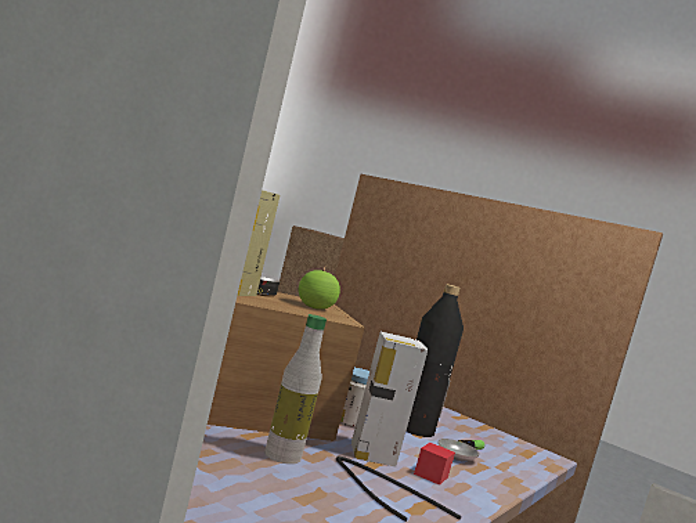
The estimated distance from the surface at [382, 424] to the surface at [354, 418] is 161 mm.
Seen from the camera, the bottle at pixel [296, 397] lies at a depth of 942 mm.
The block at pixel [433, 462] appears at a camera distance of 1024 mm.
Depth comparison of the surface at [354, 418] and the surface at [317, 356]: the farther is the surface at [354, 418].
Out of the surface at [382, 424] and the surface at [418, 439], the one further from the camera is the surface at [418, 439].
Judging by eye, the box at pixel [388, 399] is 1037 mm from the camera.
Relative to the camera, the surface at [320, 285] sits at a depth of 1128 mm.
The estimated depth of the surface at [235, 336] from the camera is 1023 mm.
